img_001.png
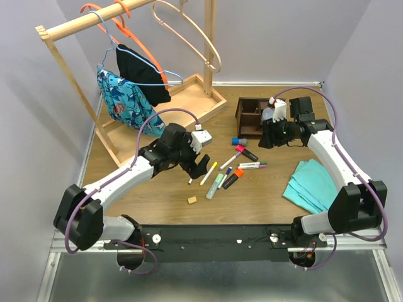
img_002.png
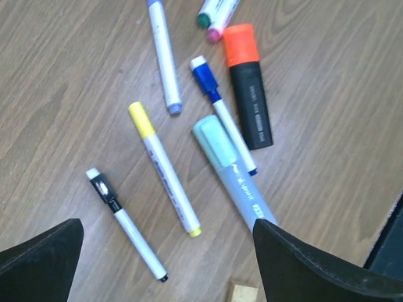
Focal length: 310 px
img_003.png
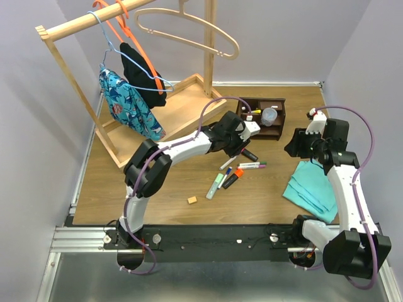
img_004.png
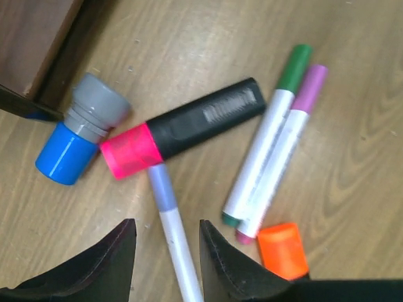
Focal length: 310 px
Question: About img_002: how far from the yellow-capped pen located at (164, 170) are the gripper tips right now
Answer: The straight-line distance between the gripper tips and the yellow-capped pen located at (164, 170) is 11.2cm.

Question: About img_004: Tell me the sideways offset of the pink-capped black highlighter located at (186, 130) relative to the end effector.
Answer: The lateral offset of the pink-capped black highlighter located at (186, 130) from the gripper fingertips is 1.1cm to the right.

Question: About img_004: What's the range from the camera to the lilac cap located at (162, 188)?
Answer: The lilac cap located at (162, 188) appears at a camera distance of 19.8cm.

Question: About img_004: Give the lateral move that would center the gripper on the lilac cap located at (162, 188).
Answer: The left/right gap between the gripper fingers and the lilac cap located at (162, 188) measures 0.5cm to the left.

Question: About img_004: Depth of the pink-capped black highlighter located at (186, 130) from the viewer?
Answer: Along the camera's viewing axis, the pink-capped black highlighter located at (186, 130) is 18.7cm out.

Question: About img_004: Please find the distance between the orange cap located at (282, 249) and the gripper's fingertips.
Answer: The gap from the gripper tips to the orange cap located at (282, 249) is around 8.7cm.

